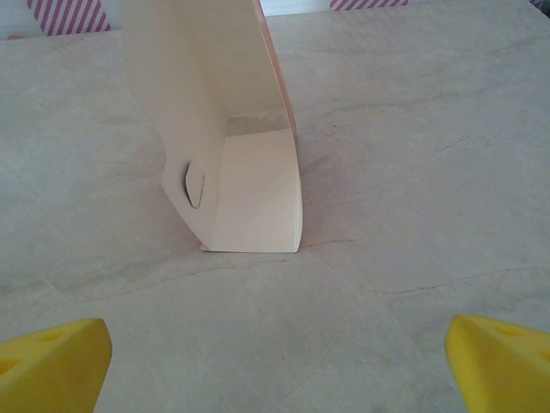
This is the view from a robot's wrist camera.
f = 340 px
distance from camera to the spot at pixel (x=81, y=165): 25 centimeters
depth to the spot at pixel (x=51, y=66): 36 centimeters
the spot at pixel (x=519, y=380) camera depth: 7 centimeters
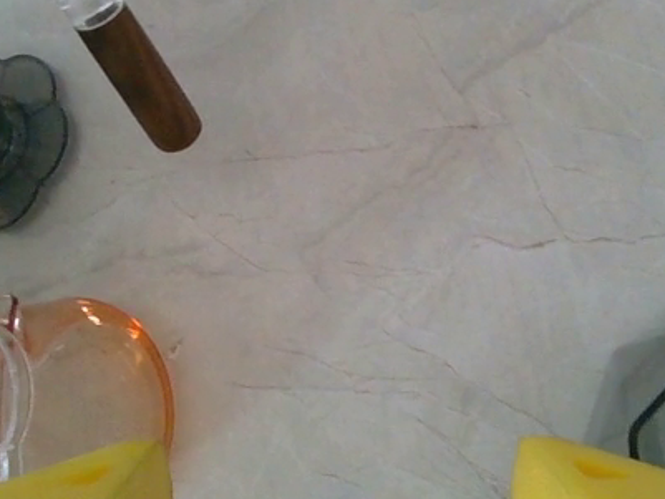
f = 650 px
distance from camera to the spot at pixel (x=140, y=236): 30 centimeters
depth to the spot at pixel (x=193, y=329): 29 centimeters
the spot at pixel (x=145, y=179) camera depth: 31 centimeters
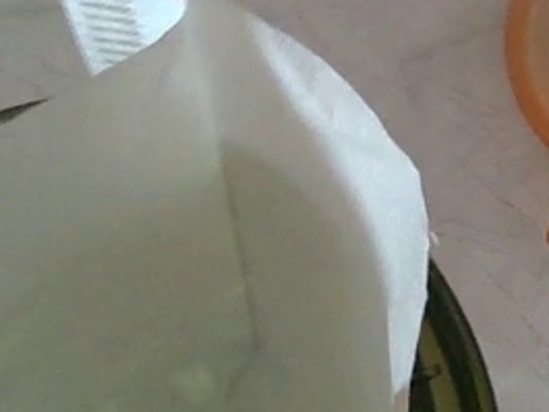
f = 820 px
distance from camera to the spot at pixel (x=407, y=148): 29 centimeters
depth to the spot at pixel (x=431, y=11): 29 centimeters
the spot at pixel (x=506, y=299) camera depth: 29 centimeters
